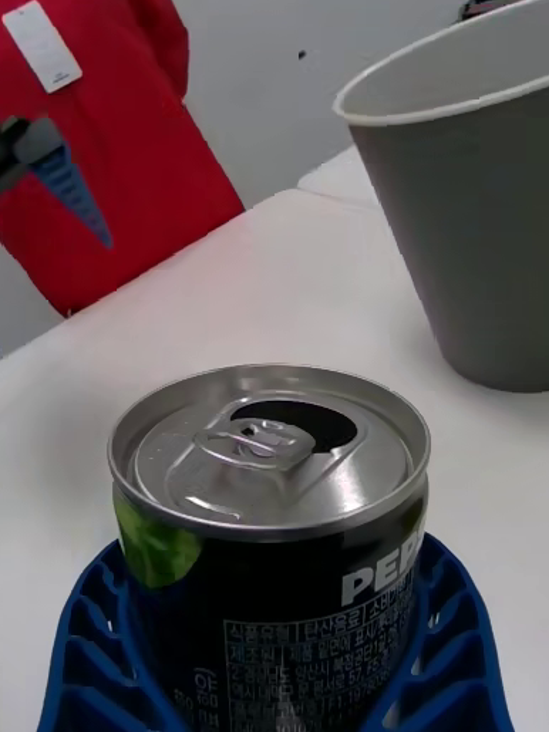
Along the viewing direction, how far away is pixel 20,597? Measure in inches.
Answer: about 17.2 in
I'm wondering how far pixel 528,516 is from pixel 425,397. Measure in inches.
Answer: about 5.3 in
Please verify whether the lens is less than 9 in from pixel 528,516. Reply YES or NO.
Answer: NO
